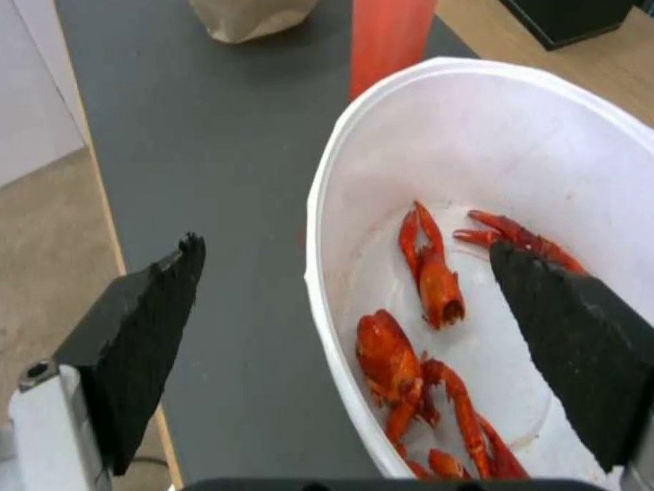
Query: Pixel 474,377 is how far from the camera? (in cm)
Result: 24.0 centimetres
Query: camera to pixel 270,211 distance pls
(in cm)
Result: 29.1 centimetres
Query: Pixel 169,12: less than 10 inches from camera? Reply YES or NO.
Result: NO
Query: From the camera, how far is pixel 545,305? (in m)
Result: 0.100 metres
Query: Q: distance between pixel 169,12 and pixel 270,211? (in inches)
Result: 9.8 inches
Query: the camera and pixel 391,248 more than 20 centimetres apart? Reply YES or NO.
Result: YES
